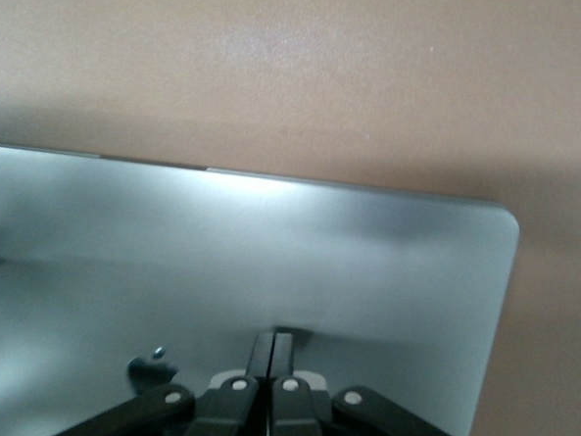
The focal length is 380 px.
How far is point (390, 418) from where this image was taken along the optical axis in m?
0.099

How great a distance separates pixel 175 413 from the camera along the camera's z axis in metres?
0.105

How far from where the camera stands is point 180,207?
17.1 centimetres

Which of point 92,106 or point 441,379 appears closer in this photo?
point 441,379

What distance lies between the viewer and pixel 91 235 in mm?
186

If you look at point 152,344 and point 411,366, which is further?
point 152,344

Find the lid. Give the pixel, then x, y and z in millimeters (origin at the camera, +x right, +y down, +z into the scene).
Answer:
[230, 256], at (-27, 17, 170)

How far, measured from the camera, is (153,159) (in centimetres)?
17.8

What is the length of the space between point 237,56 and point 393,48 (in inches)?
2.48

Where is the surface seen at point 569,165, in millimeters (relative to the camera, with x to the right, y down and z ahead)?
(104, -20, 137)

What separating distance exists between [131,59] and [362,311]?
15.0 cm

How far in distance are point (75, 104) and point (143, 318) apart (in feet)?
0.355

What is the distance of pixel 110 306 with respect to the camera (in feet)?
0.630

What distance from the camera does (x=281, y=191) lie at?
0.158 m

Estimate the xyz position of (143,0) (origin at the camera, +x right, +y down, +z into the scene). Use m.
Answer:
(-0.063, -0.093, 0.163)

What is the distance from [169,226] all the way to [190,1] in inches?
3.81

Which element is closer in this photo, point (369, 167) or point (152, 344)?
point (369, 167)

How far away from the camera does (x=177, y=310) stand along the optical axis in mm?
183
